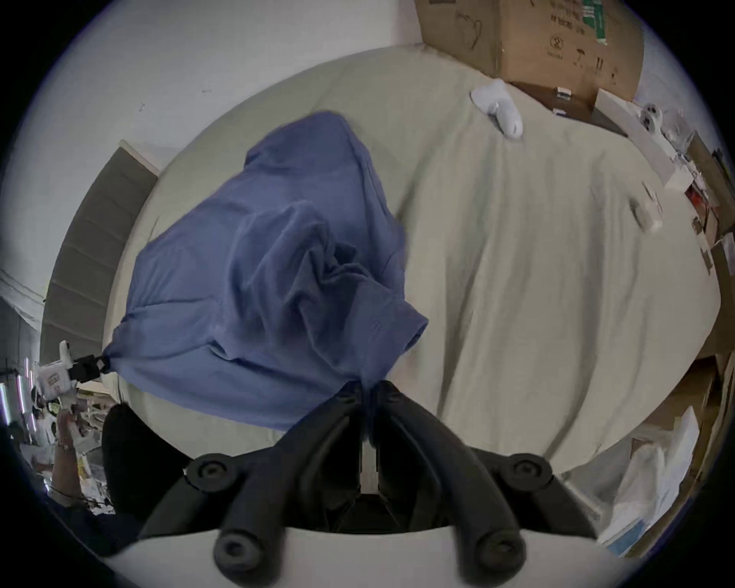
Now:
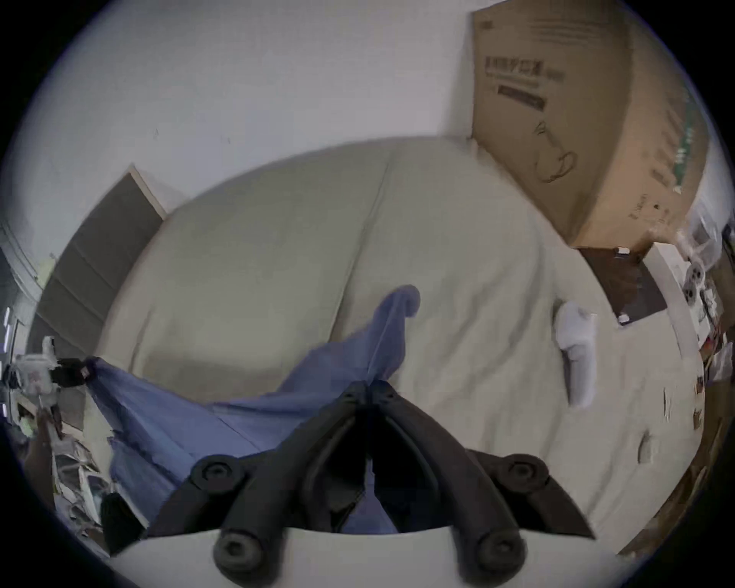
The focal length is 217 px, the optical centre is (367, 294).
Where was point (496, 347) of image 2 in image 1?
[419, 112]
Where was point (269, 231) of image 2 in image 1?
[254, 122]
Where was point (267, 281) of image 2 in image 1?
[254, 139]
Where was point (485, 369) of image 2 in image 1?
[411, 121]
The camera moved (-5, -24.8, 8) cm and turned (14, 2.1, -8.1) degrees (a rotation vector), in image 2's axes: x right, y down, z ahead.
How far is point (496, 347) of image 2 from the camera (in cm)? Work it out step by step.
Match in image 1: (419, 112)
Lens distortion: too large to triangulate
Estimated depth ≈ 21.7 cm
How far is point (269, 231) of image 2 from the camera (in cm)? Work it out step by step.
Match in image 1: (254, 122)
Lens distortion: too large to triangulate
Estimated depth ≈ 40.9 cm
